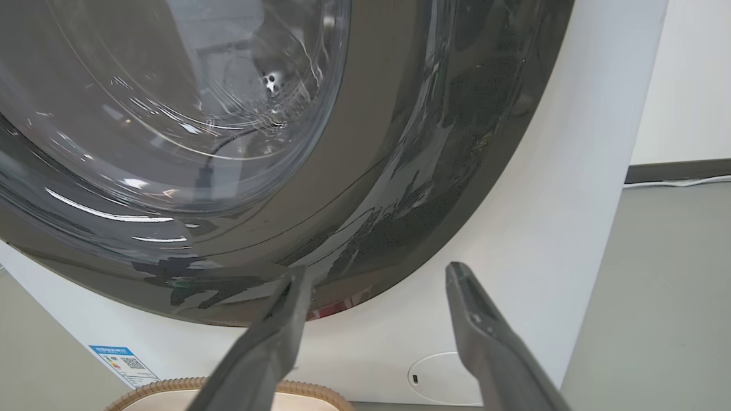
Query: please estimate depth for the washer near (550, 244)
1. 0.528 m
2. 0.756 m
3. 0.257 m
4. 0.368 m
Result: 3
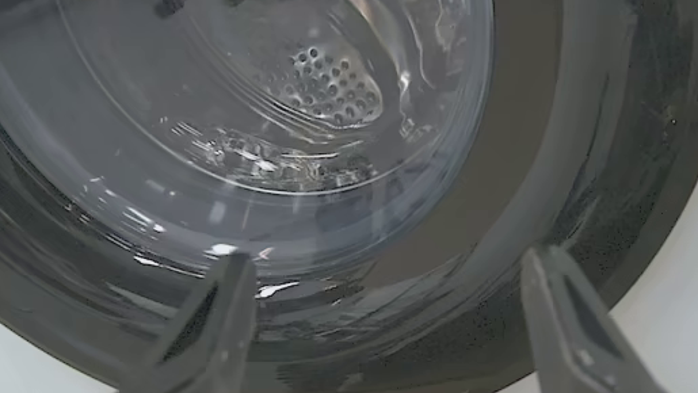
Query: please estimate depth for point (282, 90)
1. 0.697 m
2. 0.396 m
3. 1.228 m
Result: 2
